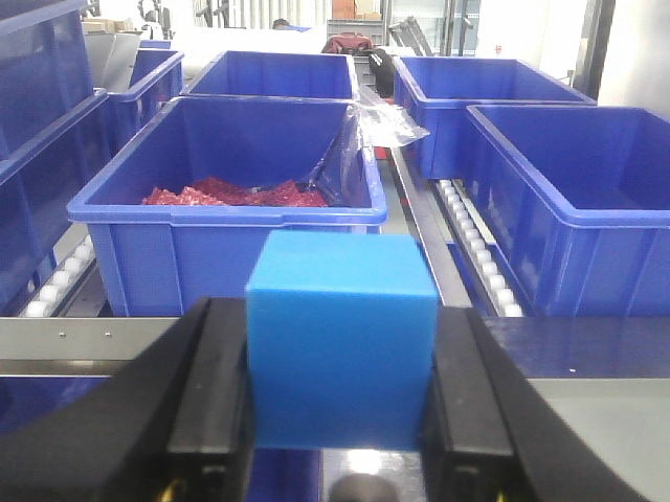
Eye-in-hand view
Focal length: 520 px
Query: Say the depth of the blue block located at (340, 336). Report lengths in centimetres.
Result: approximately 9.2 centimetres
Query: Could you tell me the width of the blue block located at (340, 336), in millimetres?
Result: approximately 33 millimetres
